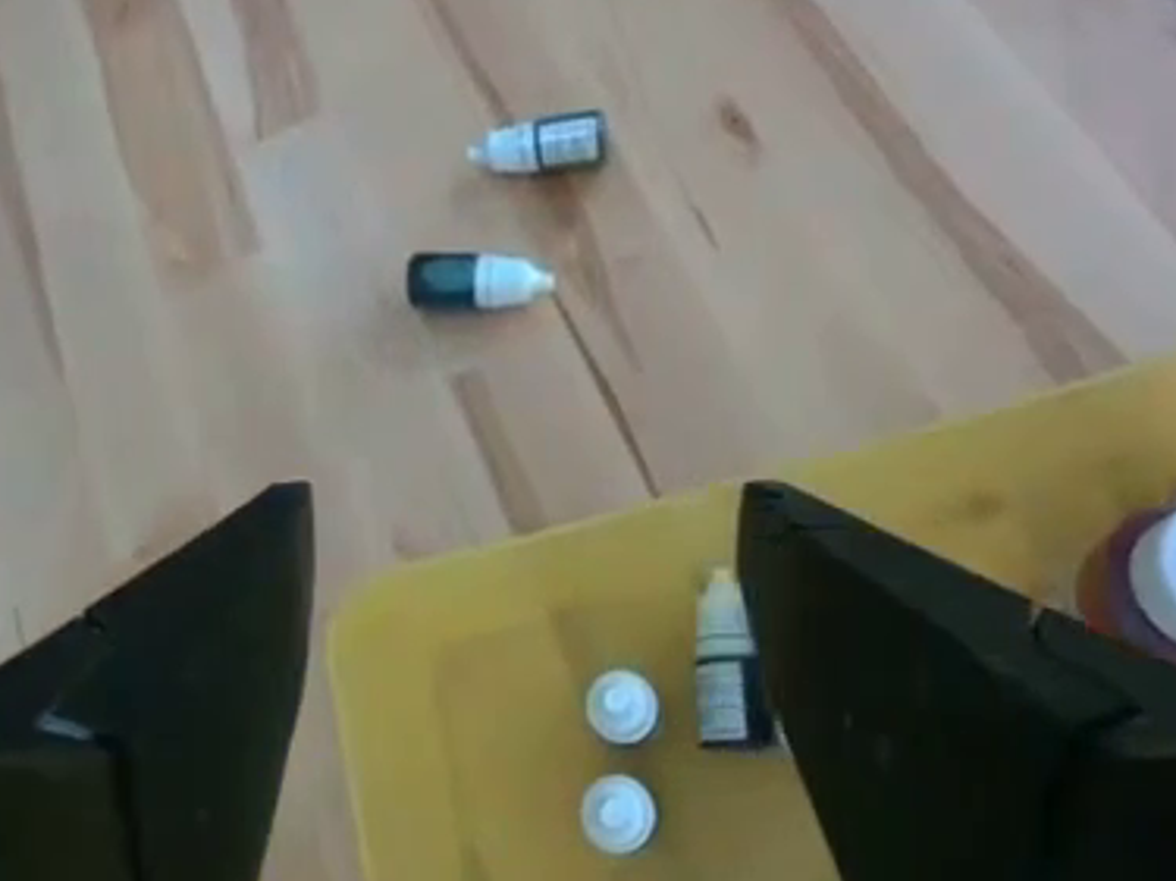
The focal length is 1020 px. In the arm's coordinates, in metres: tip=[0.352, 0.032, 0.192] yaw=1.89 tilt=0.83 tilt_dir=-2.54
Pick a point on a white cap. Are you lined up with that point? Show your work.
White cap: pixel (622, 819)
Spot straight below the gripper: (695, 710)
Offset right in the picture ≈ -0.017 m
Offset up in the picture ≈ -0.027 m
Picture right, in the arm's axes = (cos(yaw), sin(yaw)) = (cos(1.89), sin(1.89)) = (-0.314, 0.949)
Picture up, in the arm's axes = (-sin(yaw), cos(yaw)) = (-0.949, -0.314)
Move = offset right × picture right + offset up × picture up = -0.017 × (-0.314, 0.949) + (-0.027) × (-0.949, -0.314) = (0.031, -0.008) m
New position = tip + move = (0.352, 0.032) + (0.031, -0.008) = (0.383, 0.024) m
Length of the move = √(0.031² + (-0.008)²) = 0.032 m
Lined up (within 0.02 m)? 0.032 ≥ 0.02, so no
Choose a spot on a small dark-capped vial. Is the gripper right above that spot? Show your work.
Small dark-capped vial: pixel (462, 280)
Spot straight below the gripper: (695, 710)
Offset right in the picture ≈ -0.062 m
Offset up in the picture ≈ 0.136 m
Picture right, in the arm's axes = (cos(yaw), sin(yaw)) = (cos(1.89), sin(1.89)) = (-0.314, 0.949)
Picture up, in the arm's axes = (-sin(yaw), cos(yaw)) = (-0.949, -0.314)
Move = offset right × picture right + offset up × picture up = -0.062 × (-0.314, 0.949) + 0.136 × (-0.949, -0.314) = (-0.110, -0.102) m
New position = tip + move = (0.352, 0.032) + (-0.110, -0.102) = (0.242, -0.070) m
Length of the move = √((-0.110)² + (-0.102)²) = 0.150 m
Lined up (within 0.02 m)? 0.150 ≥ 0.02, so no
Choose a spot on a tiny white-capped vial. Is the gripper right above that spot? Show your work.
Tiny white-capped vial: pixel (553, 145)
Spot straight below the gripper: (695, 710)
Offset right in the picture ≈ -0.031 m
Offset up in the picture ≈ 0.185 m
Picture right, in the arm's axes = (cos(yaw), sin(yaw)) = (cos(1.89), sin(1.89)) = (-0.314, 0.949)
Picture up, in the arm's axes = (-sin(yaw), cos(yaw)) = (-0.949, -0.314)
Move = offset right × picture right + offset up × picture up = -0.031 × (-0.314, 0.949) + 0.185 × (-0.949, -0.314) = (-0.166, -0.088) m
New position = tip + move = (0.352, 0.032) + (-0.166, -0.088) = (0.186, -0.056) m
Length of the move = √((-0.166)² + (-0.088)²) = 0.188 m
Lined up (within 0.02 m)? 0.188 ≥ 0.02, so no
